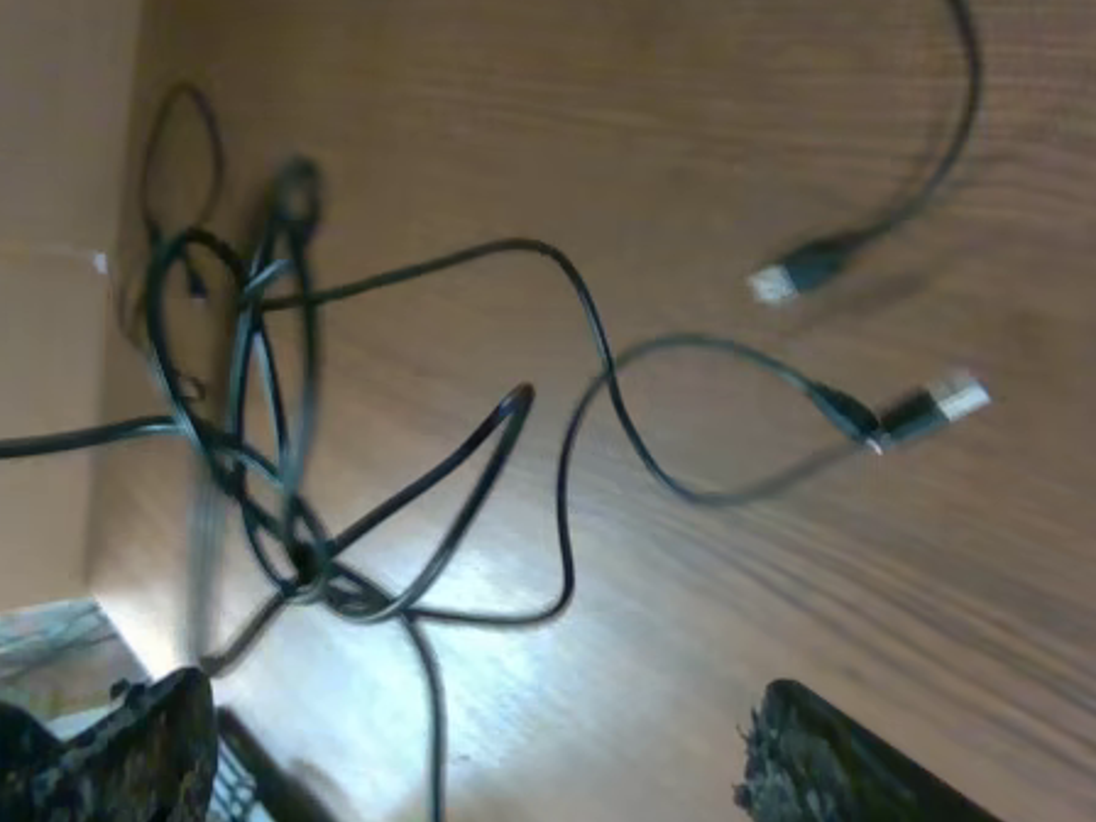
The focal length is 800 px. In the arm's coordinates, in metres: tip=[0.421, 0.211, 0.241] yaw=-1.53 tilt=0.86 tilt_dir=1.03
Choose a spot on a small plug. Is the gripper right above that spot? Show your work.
Small plug: pixel (947, 399)
Where the gripper would land: (999, 528)
Error right in the image ≈ -0.015 m
Error up in the image ≈ 0.045 m
Image right, in the arm's axes = (cos(yaw), sin(yaw)) = (cos(-1.53), sin(-1.53)) = (0.041, -0.999)
Image up, in the arm's axes = (-sin(yaw), cos(yaw)) = (0.999, 0.041)
Move = error right · image right + error up · image up = -0.015 · (0.041, -0.999) + 0.045 · (0.999, 0.041) = (0.044, 0.017) m
Goal = tip + move = (0.421, 0.211) + (0.044, 0.017) = (0.465, 0.228) m
Length of the move = √(0.044² + 0.017²) = 0.047 m
Lined up (within 0.02 m)? 0.047 ≥ 0.02, so no
